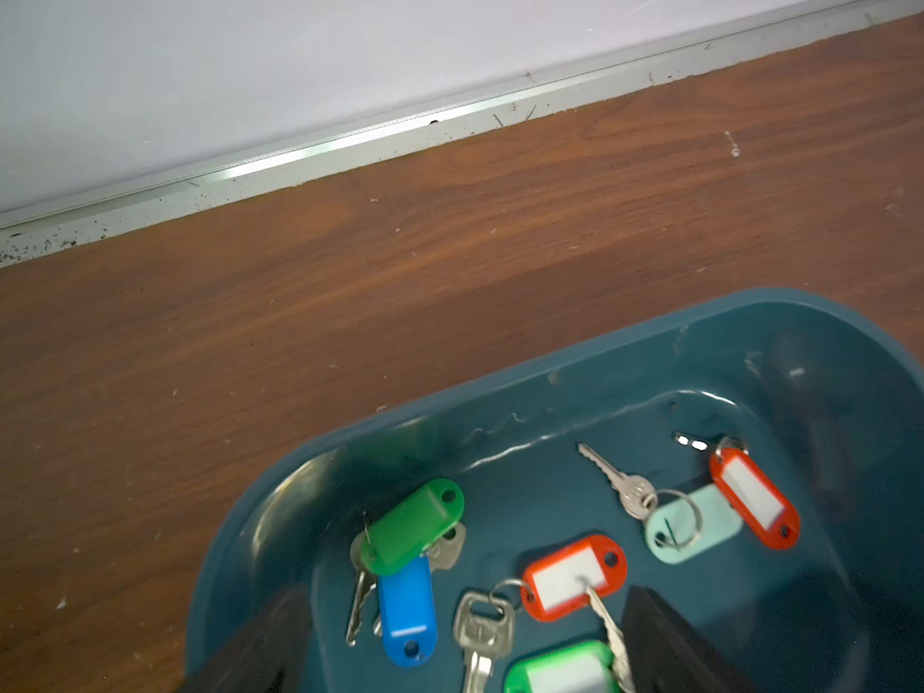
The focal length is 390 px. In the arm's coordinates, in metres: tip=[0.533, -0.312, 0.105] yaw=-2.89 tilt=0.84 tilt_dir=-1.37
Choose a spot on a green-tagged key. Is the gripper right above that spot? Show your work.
Green-tagged key: pixel (413, 525)
Where the gripper would land: (448, 569)
Gap right in the image ~ -0.015 m
Gap up in the image ~ 0.016 m
Image right, in the arm's axes = (cos(yaw), sin(yaw)) = (cos(-2.89), sin(-2.89)) = (-0.969, -0.249)
Image up, in the arm's axes = (-sin(yaw), cos(yaw)) = (0.249, -0.969)
Move = gap right * image right + gap up * image up = -0.015 * (-0.969, -0.249) + 0.016 * (0.249, -0.969) = (0.019, -0.012) m
Goal = tip + move = (0.533, -0.312) + (0.019, -0.012) = (0.552, -0.324) m
Length of the move = sqrt(0.019**2 + (-0.012)**2) = 0.022 m
Lined up (within 0.02 m)? 0.022 >= 0.02, so no
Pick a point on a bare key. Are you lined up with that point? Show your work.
Bare key: pixel (482, 633)
Where the gripper would land: (448, 569)
Gap right in the image ~ 0.014 m
Gap up in the image ~ -0.022 m
Image right, in the arm's axes = (cos(yaw), sin(yaw)) = (cos(-2.89), sin(-2.89)) = (-0.969, -0.249)
Image up, in the arm's axes = (-sin(yaw), cos(yaw)) = (0.249, -0.969)
Move = gap right * image right + gap up * image up = 0.014 * (-0.969, -0.249) + (-0.022) * (0.249, -0.969) = (-0.019, 0.018) m
Goal = tip + move = (0.533, -0.312) + (-0.019, 0.018) = (0.514, -0.294) m
Length of the move = sqrt((-0.019)**2 + 0.018**2) = 0.026 m
Lined up (within 0.02 m)? 0.026 >= 0.02, so no
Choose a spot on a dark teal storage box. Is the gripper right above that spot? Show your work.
Dark teal storage box: pixel (882, 607)
Where the gripper would land: (448, 569)
Gap right in the image ~ 0.176 m
Gap up in the image ~ -0.013 m
Image right, in the arm's axes = (cos(yaw), sin(yaw)) = (cos(-2.89), sin(-2.89)) = (-0.969, -0.249)
Image up, in the arm's axes = (-sin(yaw), cos(yaw)) = (0.249, -0.969)
Move = gap right * image right + gap up * image up = 0.176 * (-0.969, -0.249) + (-0.013) * (0.249, -0.969) = (-0.174, -0.031) m
Goal = tip + move = (0.533, -0.312) + (-0.174, -0.031) = (0.359, -0.343) m
Length of the move = sqrt((-0.174)**2 + (-0.031)**2) = 0.177 m
Lined up (within 0.02 m)? 0.177 >= 0.02, so no
